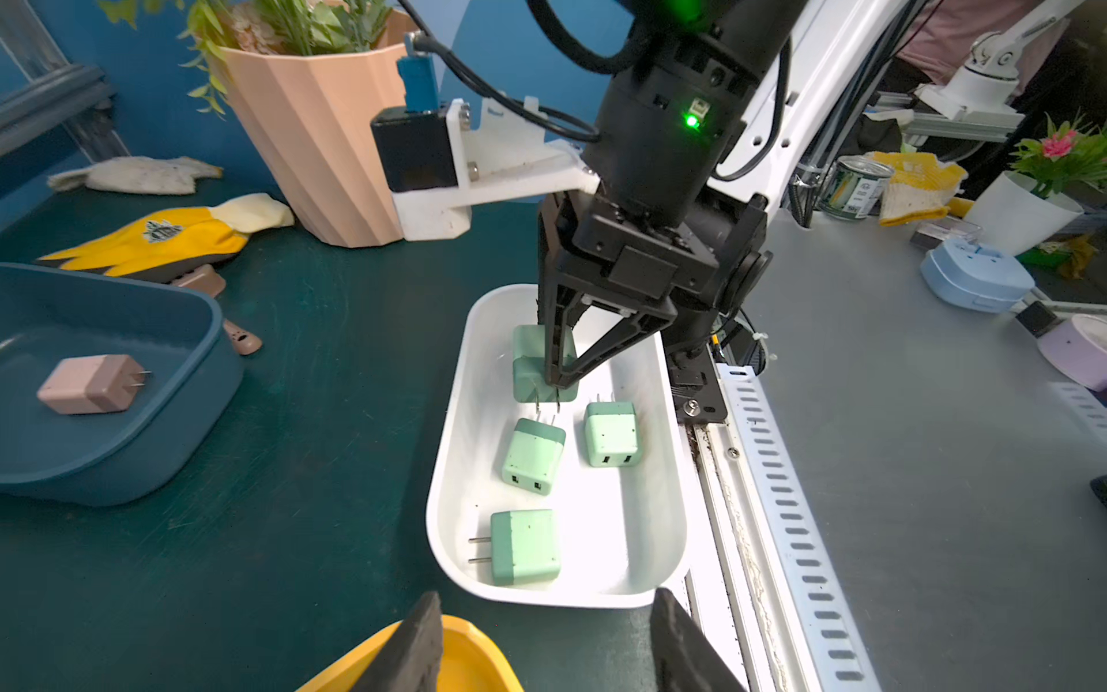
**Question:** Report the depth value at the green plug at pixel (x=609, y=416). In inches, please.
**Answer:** About 12.1 in.

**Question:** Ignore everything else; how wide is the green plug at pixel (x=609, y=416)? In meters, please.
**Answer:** About 0.040 m.

